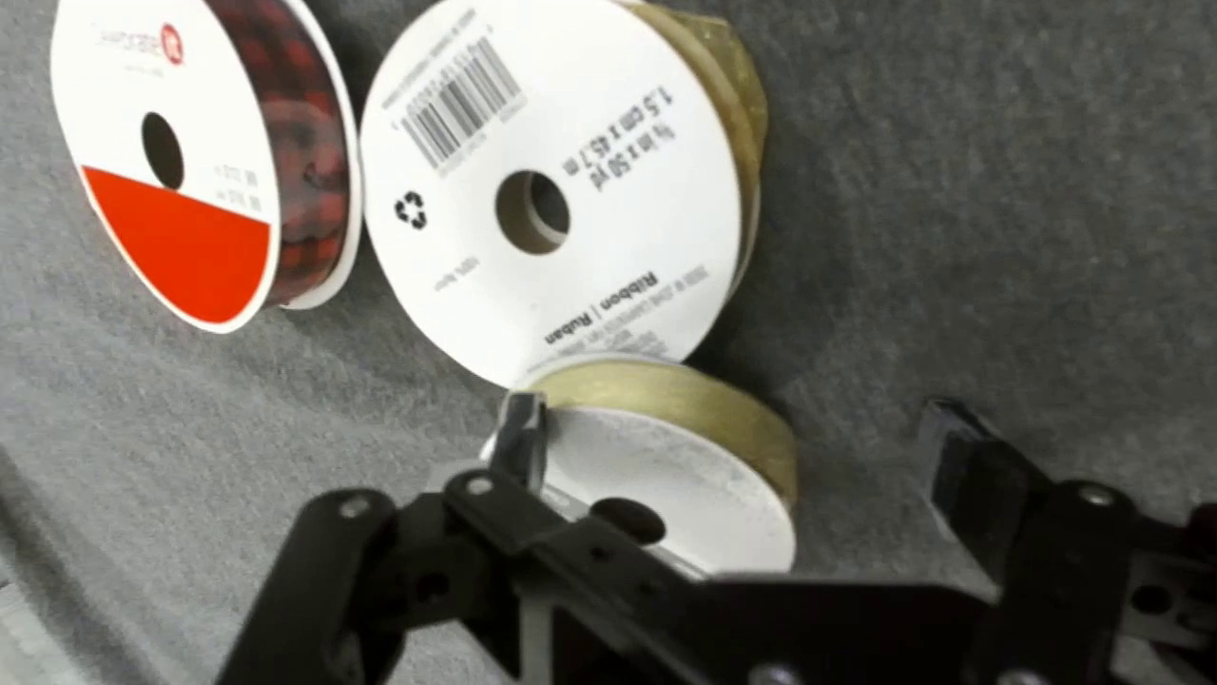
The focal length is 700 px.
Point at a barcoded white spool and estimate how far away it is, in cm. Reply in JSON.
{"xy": [609, 114], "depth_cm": 14.1}
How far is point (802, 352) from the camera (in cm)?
16.8
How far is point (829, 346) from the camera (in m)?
0.165
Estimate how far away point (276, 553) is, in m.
0.285
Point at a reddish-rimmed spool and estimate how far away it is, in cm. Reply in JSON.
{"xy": [189, 162], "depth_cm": 16.7}
